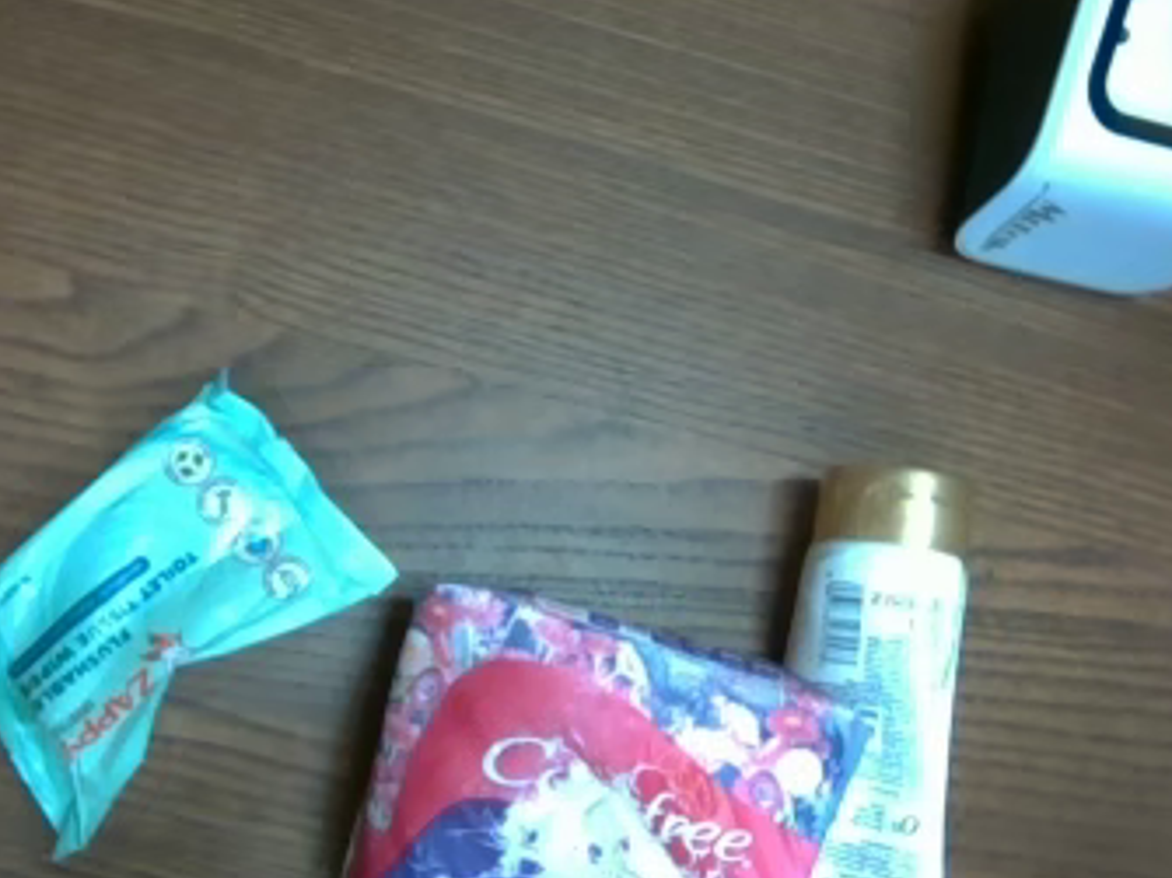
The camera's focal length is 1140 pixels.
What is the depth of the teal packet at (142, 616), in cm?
34.1
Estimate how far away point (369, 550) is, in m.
0.343
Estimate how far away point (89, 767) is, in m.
0.336
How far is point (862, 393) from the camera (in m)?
0.398
